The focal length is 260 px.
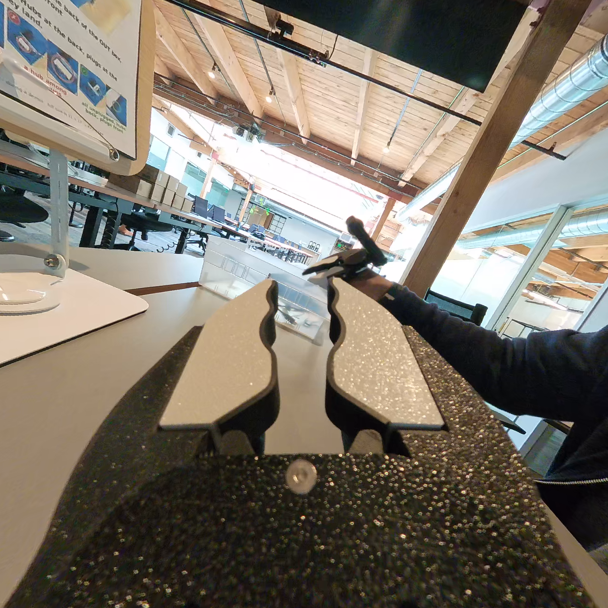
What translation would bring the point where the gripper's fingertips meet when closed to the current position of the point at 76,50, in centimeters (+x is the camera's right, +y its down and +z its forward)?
(-22.7, -24.3, 11.3)

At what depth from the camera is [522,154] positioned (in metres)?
3.60

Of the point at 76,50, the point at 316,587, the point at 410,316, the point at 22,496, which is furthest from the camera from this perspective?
the point at 410,316

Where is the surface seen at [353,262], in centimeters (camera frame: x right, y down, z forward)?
(10.4, -8.7, 53.9)

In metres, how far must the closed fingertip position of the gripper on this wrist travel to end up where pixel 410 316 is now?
0.47

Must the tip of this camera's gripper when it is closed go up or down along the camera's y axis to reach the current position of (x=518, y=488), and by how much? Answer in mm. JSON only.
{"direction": "down", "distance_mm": 48}

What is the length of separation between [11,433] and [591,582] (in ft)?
1.45

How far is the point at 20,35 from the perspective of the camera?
21.5cm

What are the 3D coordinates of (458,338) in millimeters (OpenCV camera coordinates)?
(324, 74, 537)

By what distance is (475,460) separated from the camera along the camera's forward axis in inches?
2.17

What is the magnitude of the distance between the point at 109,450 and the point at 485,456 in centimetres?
8.3

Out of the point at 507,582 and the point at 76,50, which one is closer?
the point at 507,582

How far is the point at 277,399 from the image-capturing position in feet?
0.25

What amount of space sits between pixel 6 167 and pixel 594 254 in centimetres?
665.8

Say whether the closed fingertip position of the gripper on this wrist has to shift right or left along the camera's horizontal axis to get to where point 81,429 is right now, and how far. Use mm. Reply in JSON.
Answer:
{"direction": "left", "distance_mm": 135}

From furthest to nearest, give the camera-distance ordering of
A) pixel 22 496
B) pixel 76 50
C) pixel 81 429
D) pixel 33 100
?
pixel 76 50 → pixel 33 100 → pixel 81 429 → pixel 22 496

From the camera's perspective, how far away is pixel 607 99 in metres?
2.47

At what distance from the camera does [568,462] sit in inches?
14.31

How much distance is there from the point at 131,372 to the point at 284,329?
0.968 feet

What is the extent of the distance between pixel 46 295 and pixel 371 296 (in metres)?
0.51

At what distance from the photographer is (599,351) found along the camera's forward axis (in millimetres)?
393

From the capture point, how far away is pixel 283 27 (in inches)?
119.33

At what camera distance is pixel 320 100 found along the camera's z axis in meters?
4.61

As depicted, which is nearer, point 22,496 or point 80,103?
point 22,496

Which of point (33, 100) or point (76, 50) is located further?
point (76, 50)

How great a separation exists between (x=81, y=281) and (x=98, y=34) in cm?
27.0

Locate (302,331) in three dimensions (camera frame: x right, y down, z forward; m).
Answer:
(-0.002, 0.054, 0.507)
